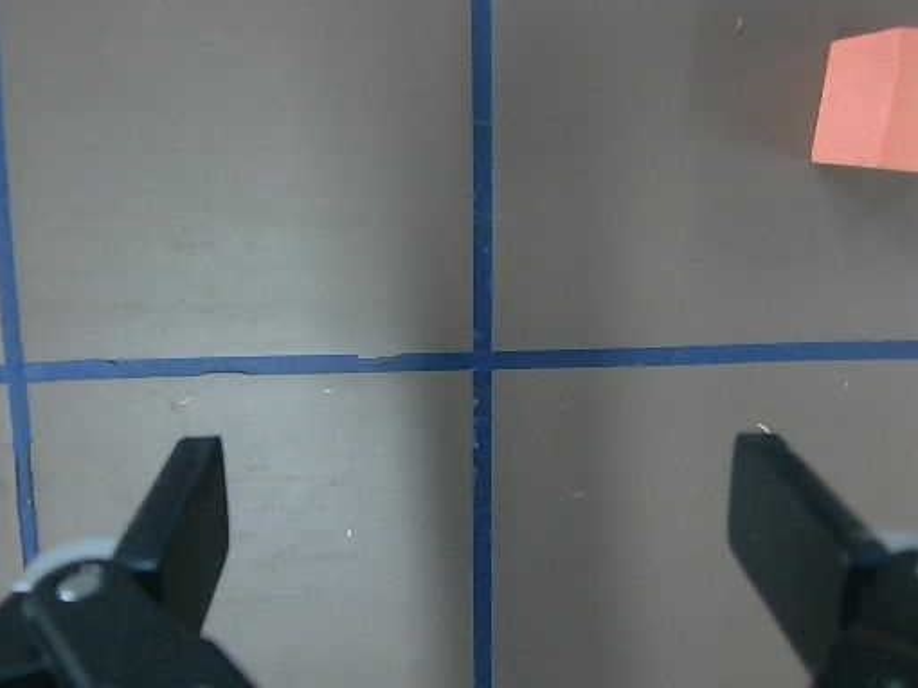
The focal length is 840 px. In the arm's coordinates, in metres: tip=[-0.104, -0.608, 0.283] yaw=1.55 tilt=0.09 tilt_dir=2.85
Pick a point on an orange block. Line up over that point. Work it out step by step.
Orange block: pixel (899, 98)
Spot straight below the gripper: (438, 264)
Gap right in the picture ≈ 0.195 m
Gap up in the picture ≈ 0.078 m
Picture right, in the arm's axes = (cos(yaw), sin(yaw)) = (cos(1.55), sin(1.55)) = (0.021, 1.000)
Picture up, in the arm's axes = (-sin(yaw), cos(yaw)) = (-1.000, 0.021)
Move = gap right × picture right + gap up × picture up = 0.195 × (0.021, 1.000) + 0.078 × (-1.000, 0.021) = (-0.074, 0.197) m
New position = tip + move = (-0.104, -0.608) + (-0.074, 0.197) = (-0.178, -0.411) m
Length of the move = √((-0.074)² + 0.197²) = 0.210 m
Lined up before the move (within 0.02 m)? 0.210 ≥ 0.02, so no
